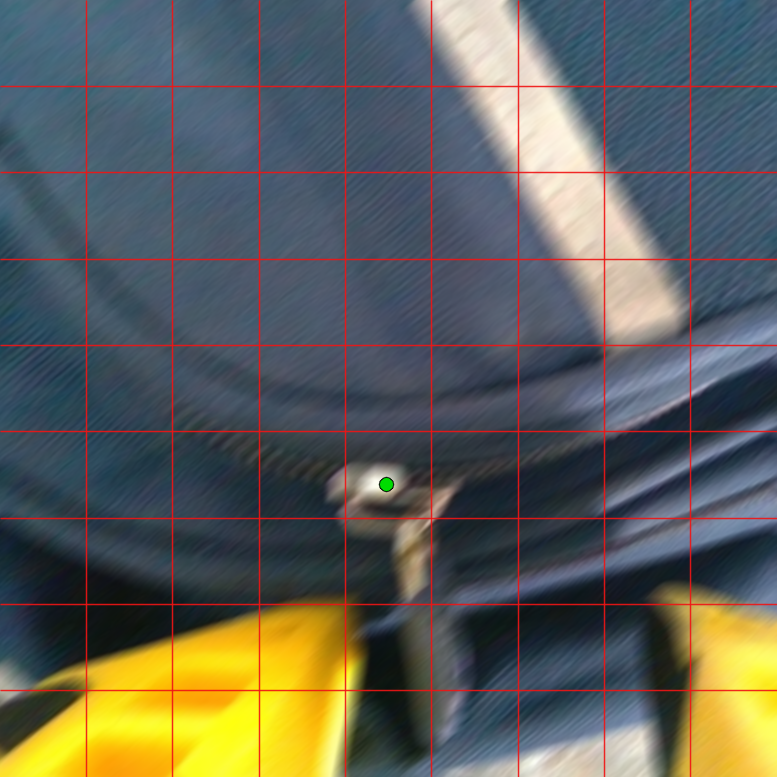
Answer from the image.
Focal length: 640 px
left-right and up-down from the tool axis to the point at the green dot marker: 0.5 inches left, 1.1 inches up
